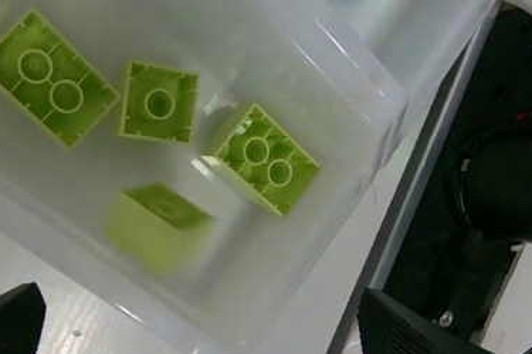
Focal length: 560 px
Q1. Determine if the lime green lego seen at 34,67 sits right or left of the lime green brick seen at 161,92 in the picture.
A1. Left.

Q2. Can you tell me if the lime green brick seen at 161,92 is too wide for a gripper that opens to 46 millimeters? Yes or no?
A2. No.

Q3. Would the lime green lego seen at 34,67 be narrow enough for fingers opened to 60 millimeters? Yes or no?
A3. Yes.

